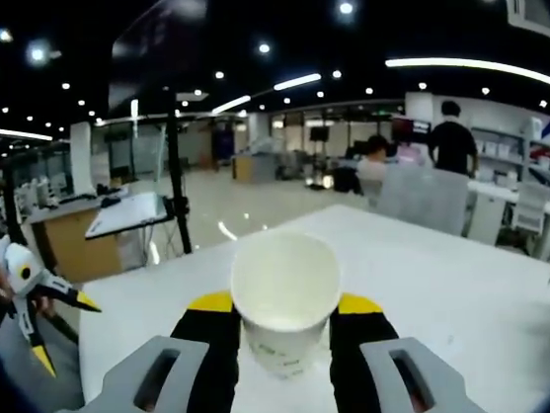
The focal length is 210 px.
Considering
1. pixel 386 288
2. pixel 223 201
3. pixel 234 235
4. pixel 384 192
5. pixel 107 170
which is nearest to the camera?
pixel 386 288

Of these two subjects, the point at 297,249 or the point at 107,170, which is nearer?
the point at 297,249

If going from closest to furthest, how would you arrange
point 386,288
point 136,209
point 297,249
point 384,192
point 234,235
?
point 297,249 < point 386,288 < point 136,209 < point 384,192 < point 234,235

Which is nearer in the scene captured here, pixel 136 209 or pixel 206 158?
pixel 136 209

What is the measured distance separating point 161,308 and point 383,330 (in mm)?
472

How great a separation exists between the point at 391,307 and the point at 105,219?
2.733 ft

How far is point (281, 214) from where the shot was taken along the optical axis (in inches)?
129.78

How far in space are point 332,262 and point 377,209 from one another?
0.999m

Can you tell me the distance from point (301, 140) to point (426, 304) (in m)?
5.606

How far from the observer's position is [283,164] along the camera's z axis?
5.669m

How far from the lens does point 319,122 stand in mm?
5276

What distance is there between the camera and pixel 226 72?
147.30 inches

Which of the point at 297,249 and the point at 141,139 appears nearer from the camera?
the point at 297,249

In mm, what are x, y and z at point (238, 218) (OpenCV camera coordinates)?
(-559, 190, 3164)

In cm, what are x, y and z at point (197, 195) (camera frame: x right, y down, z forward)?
(-174.8, -24.9, 451.2)

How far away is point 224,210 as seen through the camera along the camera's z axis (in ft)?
11.492

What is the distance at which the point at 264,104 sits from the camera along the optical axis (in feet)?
17.368

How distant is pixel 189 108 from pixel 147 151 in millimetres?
1785

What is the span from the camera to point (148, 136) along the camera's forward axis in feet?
16.906

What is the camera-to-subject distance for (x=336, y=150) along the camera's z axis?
5367mm

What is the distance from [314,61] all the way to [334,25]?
4.302ft

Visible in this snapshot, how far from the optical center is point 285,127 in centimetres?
553.4

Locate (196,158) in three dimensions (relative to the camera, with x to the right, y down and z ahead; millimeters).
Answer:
(-2316, -1384, 5686)
